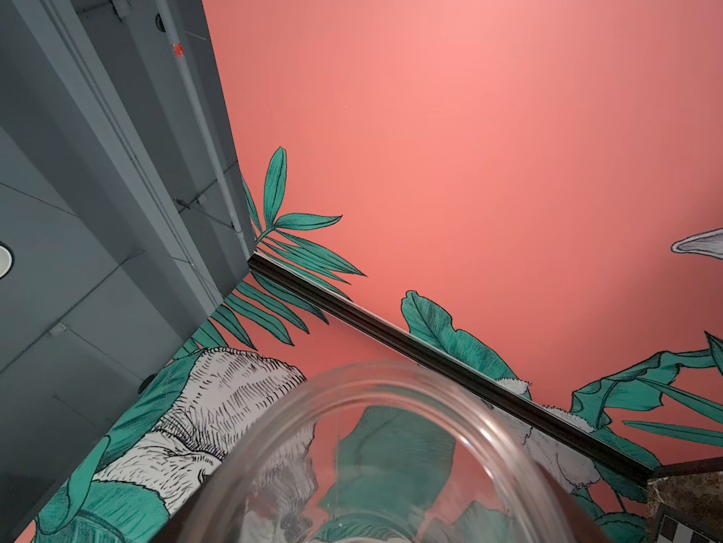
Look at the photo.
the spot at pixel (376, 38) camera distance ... 39.0cm
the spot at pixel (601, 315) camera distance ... 46.7cm
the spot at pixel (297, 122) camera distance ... 53.3cm
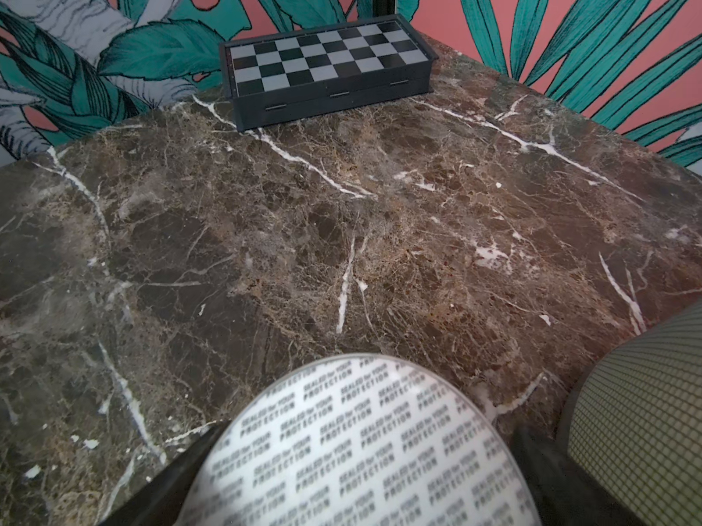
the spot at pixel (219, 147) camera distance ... 34.1cm
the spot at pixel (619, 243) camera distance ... 24.7cm
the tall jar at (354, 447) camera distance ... 7.4cm
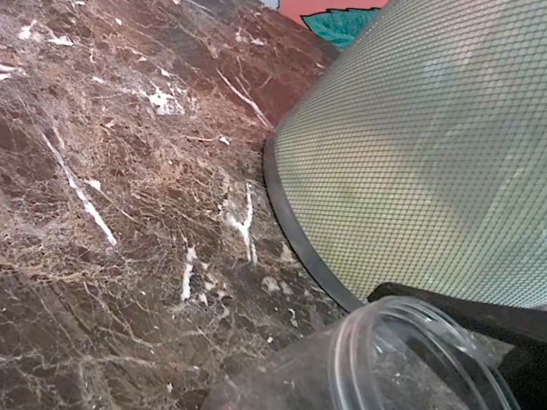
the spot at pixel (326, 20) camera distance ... 67.7cm
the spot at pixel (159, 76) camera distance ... 38.3cm
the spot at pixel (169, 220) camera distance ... 31.0cm
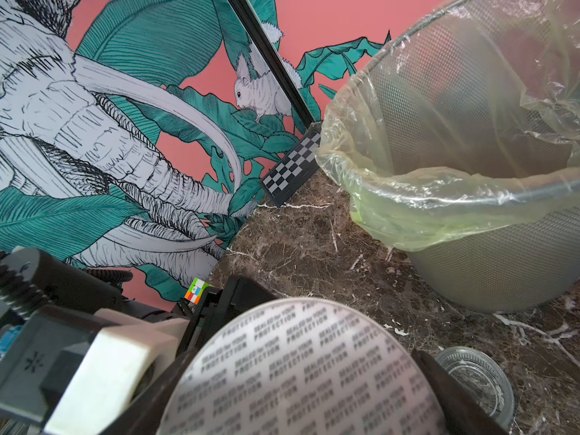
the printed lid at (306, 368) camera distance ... 7.0cm
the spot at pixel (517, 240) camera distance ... 18.7cm
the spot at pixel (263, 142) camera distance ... 84.1cm
